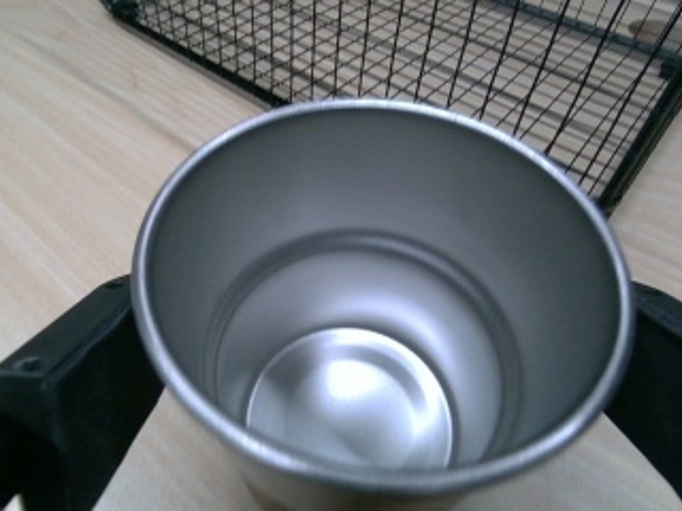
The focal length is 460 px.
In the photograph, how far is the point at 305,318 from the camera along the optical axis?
0.385ft

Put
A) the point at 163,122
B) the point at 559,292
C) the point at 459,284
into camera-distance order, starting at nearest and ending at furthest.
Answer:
the point at 559,292 → the point at 459,284 → the point at 163,122

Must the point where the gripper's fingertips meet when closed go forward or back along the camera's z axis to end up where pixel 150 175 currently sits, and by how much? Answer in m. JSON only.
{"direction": "forward", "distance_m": 0.092}

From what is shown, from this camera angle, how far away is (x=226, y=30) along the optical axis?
287 mm

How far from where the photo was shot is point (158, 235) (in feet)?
0.230

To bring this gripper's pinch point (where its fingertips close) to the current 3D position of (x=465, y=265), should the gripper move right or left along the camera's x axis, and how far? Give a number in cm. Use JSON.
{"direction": "right", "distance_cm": 2.1}

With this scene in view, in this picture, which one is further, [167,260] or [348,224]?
[348,224]

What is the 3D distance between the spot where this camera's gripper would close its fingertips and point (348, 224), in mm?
17

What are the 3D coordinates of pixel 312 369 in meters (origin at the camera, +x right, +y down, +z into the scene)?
(-0.007, 0.029, 0.118)

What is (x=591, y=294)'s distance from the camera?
7.3cm

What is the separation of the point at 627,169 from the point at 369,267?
0.097 m

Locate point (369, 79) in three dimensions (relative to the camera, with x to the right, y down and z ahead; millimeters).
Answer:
(16, -100, 262)

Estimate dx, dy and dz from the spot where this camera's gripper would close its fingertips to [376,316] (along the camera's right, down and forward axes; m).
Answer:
(0.004, 0.009, 0.004)

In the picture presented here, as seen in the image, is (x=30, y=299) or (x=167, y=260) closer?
(x=167, y=260)

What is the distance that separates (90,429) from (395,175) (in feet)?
0.226

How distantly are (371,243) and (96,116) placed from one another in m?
0.193

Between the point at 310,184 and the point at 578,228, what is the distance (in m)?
0.050

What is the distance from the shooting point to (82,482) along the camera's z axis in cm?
6.2

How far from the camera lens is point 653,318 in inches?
2.82

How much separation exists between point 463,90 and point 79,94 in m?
0.208

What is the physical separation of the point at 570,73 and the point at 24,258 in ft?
0.973

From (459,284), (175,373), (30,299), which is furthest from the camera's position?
(30,299)

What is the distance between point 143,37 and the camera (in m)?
0.284

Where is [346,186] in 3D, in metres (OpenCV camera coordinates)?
(0.001, -0.014, 0.097)

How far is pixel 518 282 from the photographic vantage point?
0.293ft

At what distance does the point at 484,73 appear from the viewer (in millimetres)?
271

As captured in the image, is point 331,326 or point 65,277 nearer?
point 331,326
